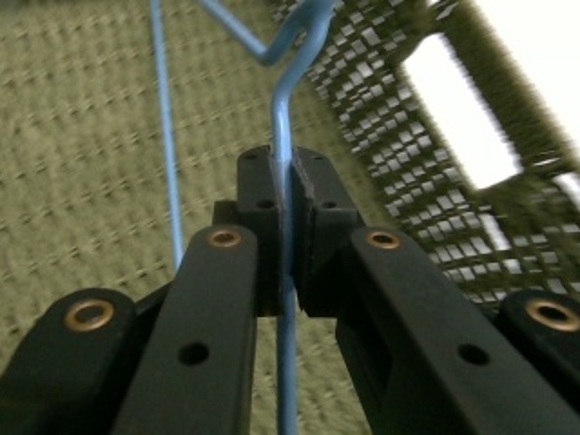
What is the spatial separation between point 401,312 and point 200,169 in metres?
0.18

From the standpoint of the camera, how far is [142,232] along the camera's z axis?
7.74 inches

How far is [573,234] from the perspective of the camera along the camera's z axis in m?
0.18

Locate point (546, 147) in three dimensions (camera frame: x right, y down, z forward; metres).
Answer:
(0.107, -0.029, 0.174)

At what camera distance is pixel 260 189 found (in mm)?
94

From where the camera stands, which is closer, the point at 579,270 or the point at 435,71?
the point at 579,270

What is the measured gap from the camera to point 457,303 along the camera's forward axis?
6.4 cm

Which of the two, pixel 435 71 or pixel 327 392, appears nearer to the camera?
pixel 327 392

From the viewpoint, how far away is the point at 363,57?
23.1 centimetres

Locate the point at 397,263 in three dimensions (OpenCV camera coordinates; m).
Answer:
(0.019, 0.008, 0.073)

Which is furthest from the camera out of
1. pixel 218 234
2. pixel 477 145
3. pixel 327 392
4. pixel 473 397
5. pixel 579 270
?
pixel 477 145

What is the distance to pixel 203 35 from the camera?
0.840 ft

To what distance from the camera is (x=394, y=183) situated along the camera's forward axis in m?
0.25

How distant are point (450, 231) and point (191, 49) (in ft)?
0.63

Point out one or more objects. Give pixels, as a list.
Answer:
- hanger (283, 127)

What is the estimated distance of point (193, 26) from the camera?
255 mm

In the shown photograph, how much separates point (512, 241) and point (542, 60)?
33.6 cm

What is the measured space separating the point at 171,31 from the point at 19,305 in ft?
0.60
